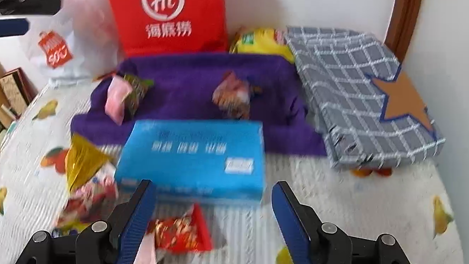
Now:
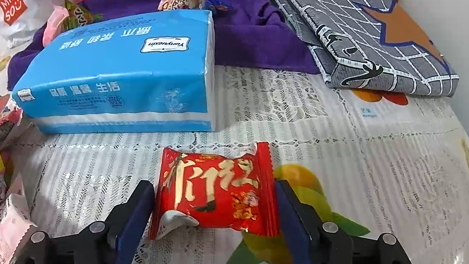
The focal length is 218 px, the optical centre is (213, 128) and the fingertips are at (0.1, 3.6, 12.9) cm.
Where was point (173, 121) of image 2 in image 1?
[237, 202]
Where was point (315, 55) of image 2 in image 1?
[326, 144]
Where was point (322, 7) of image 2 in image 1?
[337, 94]
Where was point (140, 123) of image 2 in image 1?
[215, 202]
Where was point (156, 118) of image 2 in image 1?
[227, 201]
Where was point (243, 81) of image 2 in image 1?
[277, 166]
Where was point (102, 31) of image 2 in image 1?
[187, 139]
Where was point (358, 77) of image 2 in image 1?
[353, 166]
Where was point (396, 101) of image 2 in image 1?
[382, 173]
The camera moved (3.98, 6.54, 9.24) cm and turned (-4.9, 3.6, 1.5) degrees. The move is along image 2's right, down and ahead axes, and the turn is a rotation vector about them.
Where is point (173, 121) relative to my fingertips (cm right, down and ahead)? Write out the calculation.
In image 1: (237, 202)
Lens distortion: too large to triangulate
Depth by eye ≈ 13.6 cm
Right of the camera = (x − centre x) × depth / focal length = (173 − 213) × 13.6 / 218 = -2.5 cm
Down from the camera = (y − centre y) × depth / focal length = (121 − 128) × 13.6 / 218 = -0.4 cm
From the fingertips = (right, down, depth) − fingertips = (-2.5, -0.4, 13.6) − (0.1, 3.6, 12.9) = (-2.6, -4.0, 0.7) cm
Would closing now pinch that exact spot? no
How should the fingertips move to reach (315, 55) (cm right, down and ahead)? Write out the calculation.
In image 1: (326, 144)
Lens distortion: too large to triangulate
Depth by eye ≈ 18.6 cm
Right of the camera ≈ 9.8 cm
Down from the camera ≈ -7.0 cm
From the fingertips = (right, down, depth) − fingertips = (9.8, -7.0, 18.6) − (0.1, 3.6, 12.9) = (9.7, -10.6, 5.7) cm
Would closing now pinch that exact spot? no
